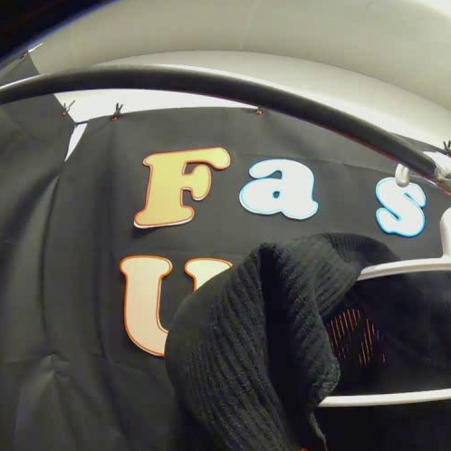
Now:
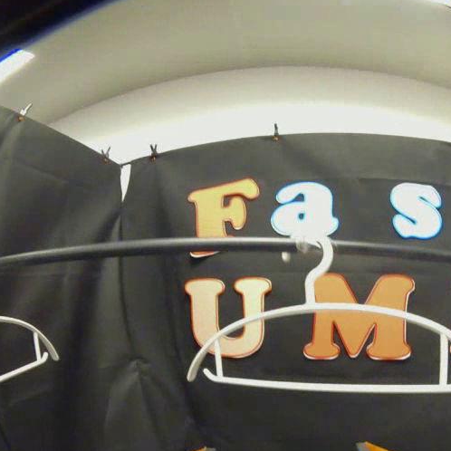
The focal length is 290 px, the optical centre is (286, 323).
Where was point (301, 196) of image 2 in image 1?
[278, 173]
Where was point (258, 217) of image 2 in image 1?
[225, 190]
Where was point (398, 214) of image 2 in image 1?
[382, 207]
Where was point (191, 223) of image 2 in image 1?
[142, 188]
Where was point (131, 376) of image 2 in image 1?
[45, 375]
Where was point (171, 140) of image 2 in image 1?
[140, 103]
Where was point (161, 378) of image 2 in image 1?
[81, 380]
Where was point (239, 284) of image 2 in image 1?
[191, 265]
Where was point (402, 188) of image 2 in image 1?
[388, 182]
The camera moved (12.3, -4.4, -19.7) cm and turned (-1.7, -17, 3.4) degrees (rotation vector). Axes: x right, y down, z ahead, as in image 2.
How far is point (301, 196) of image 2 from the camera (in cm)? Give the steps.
In image 1: (278, 173)
Lens distortion: too large to triangulate
Depth: about 97.9 cm
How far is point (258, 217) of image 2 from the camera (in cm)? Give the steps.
In image 1: (225, 190)
Lens distortion: too large to triangulate
Depth: about 100.4 cm
